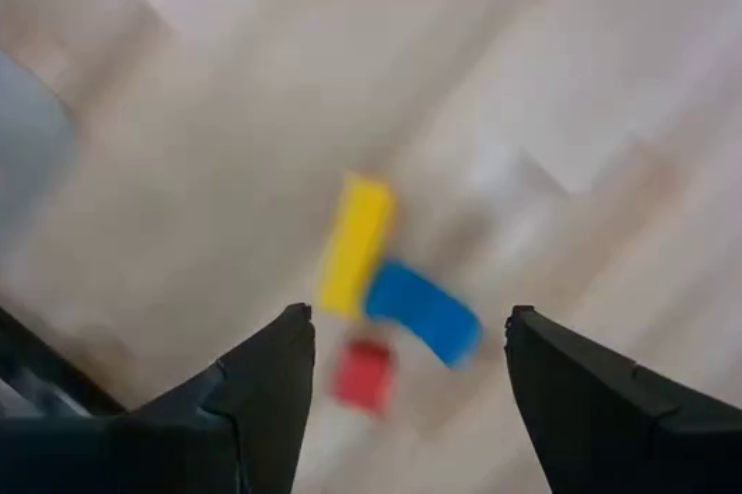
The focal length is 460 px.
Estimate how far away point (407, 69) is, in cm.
25.5
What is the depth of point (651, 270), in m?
0.27
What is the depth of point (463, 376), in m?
0.28
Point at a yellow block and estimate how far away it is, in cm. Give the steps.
Position in the image: (363, 217)
Opposite edges: (338, 312), (374, 180)
Size in the image = √((374 − 338)² + (312 − 180)²) = 137 px
Real size ≈ 7.6 cm
Distance = focal length × real size ÷ size in the image = 460 × 7.6 ÷ 137 = 25.5 cm
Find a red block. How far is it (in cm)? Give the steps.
Position in the image: (363, 375)
Opposite edges: (338, 368), (391, 383)
Size in the image = √((391 − 338)² + (383 − 368)²) = 55 px
Real size ≈ 3.0 cm
Distance = focal length × real size ÷ size in the image = 460 × 3.0 ÷ 55 = 25.1 cm
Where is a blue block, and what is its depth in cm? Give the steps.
Position in the image: (404, 299)
Opposite edges: (371, 282), (476, 345)
Size in the image = √((476 − 371)² + (345 − 282)²) = 122 px
Real size ≈ 6.6 cm
Distance = focal length × real size ÷ size in the image = 460 × 6.6 ÷ 122 = 24.9 cm
